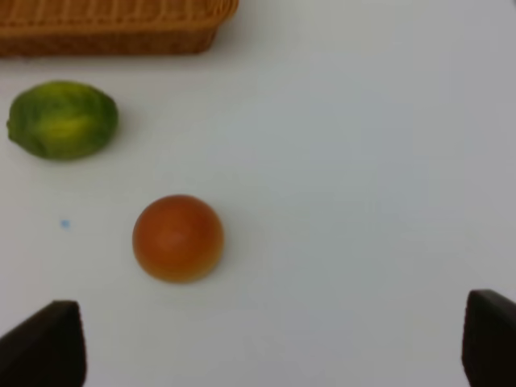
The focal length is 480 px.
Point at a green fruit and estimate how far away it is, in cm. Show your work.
Position in the image: (61, 120)
Endpoints: (62, 81), (62, 159)
Size in the image = 159 - 81 = 78 px
Actual size: about 6.1 cm
Depth = focal length * actual size / size in the image = 480 * 6.1 / 78 = 37.5 cm
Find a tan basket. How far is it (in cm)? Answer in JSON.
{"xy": [36, 27], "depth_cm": 40.8}
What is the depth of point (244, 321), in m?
0.347
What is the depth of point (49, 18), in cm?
41.3
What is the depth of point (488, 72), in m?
0.478
